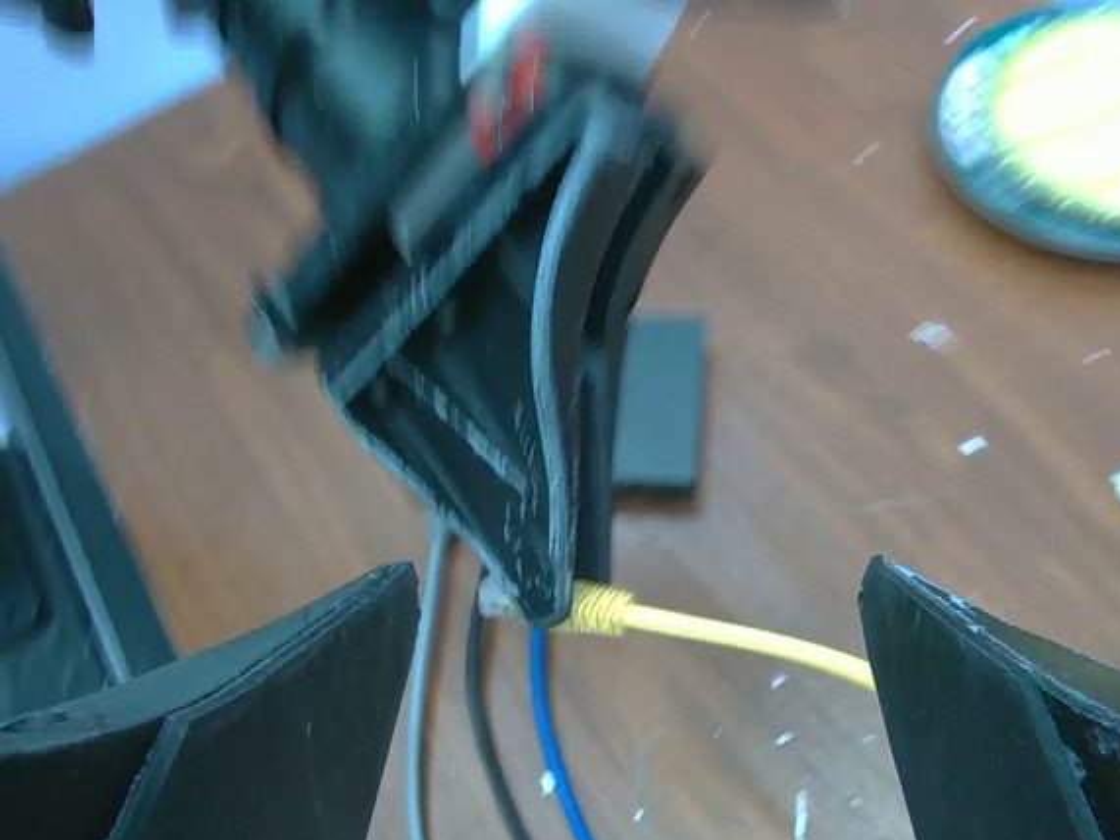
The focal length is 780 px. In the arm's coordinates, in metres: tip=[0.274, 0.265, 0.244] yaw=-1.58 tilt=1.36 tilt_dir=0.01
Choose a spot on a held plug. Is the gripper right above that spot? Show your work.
Held plug: at (599, 609)
Going straight down, the gripper lands at: (689, 753)
Gap right in the picture ≈ -0.016 m
Gap up in the picture ≈ 0.012 m
Picture right, in the arm's axes = (cos(yaw), sin(yaw)) = (cos(-1.58), sin(-1.58)) = (-0.009, -1.000)
Picture up, in the arm's axes = (-sin(yaw), cos(yaw)) = (1.000, -0.009)
Move = gap right × picture right + gap up × picture up = -0.016 × (-0.009, -1.000) + 0.012 × (1.000, -0.009) = (0.012, 0.016) m
Target = tip + move = (0.274, 0.265) + (0.012, 0.016) = (0.286, 0.281) m
Length of the move = √(0.012² + 0.016²) = 0.02000 m
Lined up (within 0.02 m)? 0.02000 ≥ 0.02, so no
